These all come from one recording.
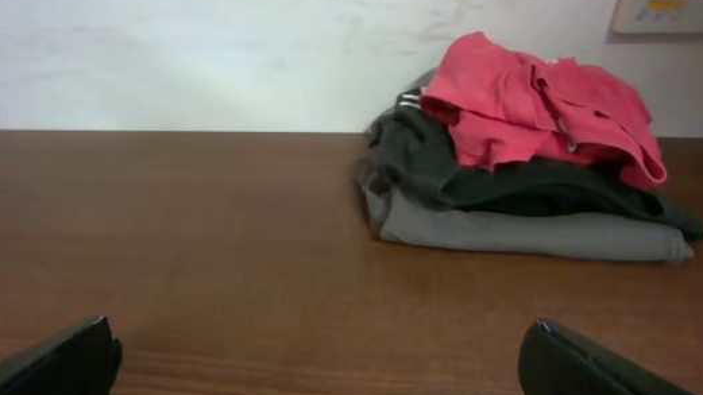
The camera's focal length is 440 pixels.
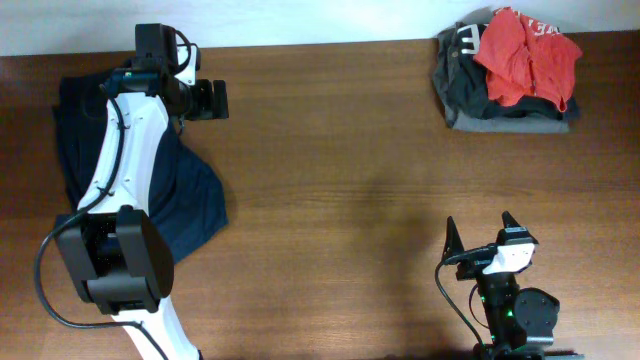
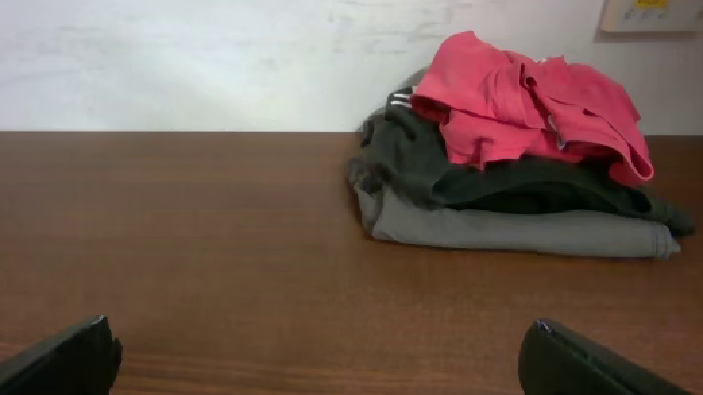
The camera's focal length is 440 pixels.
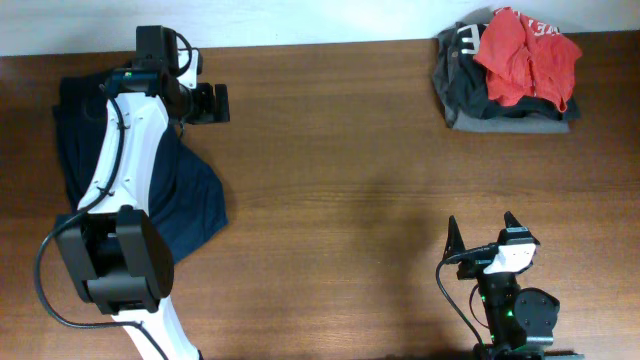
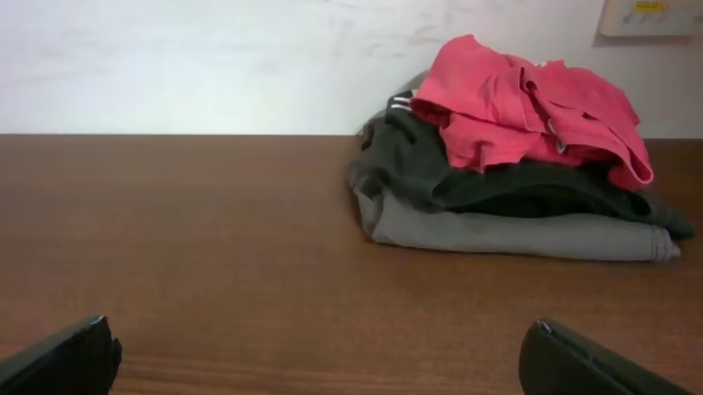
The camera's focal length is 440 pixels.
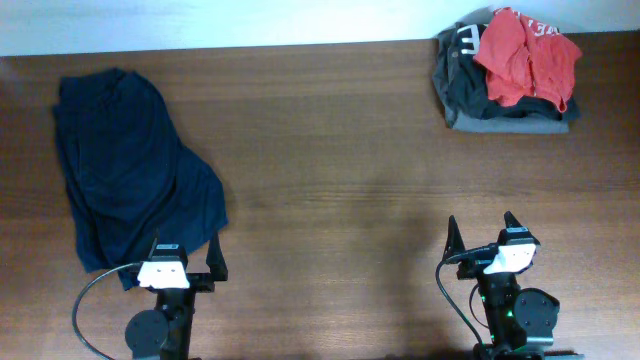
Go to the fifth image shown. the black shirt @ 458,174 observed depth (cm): 39.8
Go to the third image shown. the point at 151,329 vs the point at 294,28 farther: point at 294,28
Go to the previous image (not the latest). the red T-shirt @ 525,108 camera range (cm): 40.7
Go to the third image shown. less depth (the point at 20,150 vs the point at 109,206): point at 109,206
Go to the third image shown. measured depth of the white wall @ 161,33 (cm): 54.5
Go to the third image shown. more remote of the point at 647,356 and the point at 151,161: point at 151,161
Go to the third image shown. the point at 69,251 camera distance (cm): 38.3
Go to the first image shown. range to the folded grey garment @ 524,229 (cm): 39.1
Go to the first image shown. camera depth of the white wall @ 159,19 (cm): 54.0
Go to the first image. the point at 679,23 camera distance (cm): 54.9
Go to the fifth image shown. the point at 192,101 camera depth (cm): 59.7
